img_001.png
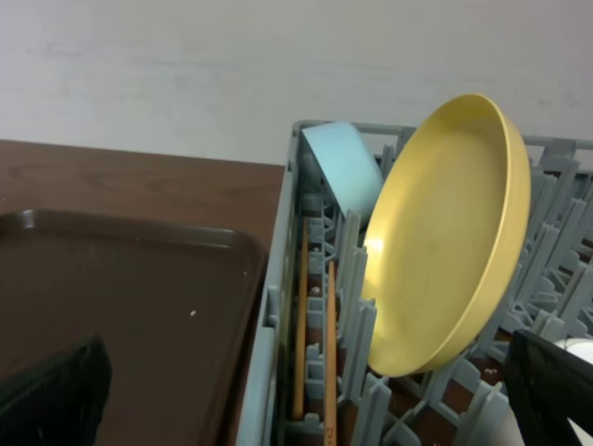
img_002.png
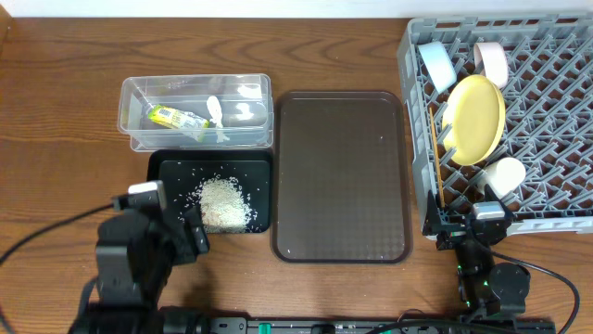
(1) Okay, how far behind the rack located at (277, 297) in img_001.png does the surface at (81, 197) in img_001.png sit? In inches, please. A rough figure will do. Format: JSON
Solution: {"result_in": 11}
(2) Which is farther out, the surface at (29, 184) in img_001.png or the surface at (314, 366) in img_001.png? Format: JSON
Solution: {"result": "surface at (29, 184) in img_001.png"}
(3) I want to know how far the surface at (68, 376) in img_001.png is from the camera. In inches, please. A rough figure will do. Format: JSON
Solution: {"result_in": 3}
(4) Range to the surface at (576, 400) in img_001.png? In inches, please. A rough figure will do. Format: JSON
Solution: {"result_in": 3}
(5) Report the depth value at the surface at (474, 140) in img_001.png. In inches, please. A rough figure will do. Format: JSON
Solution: {"result_in": 10}
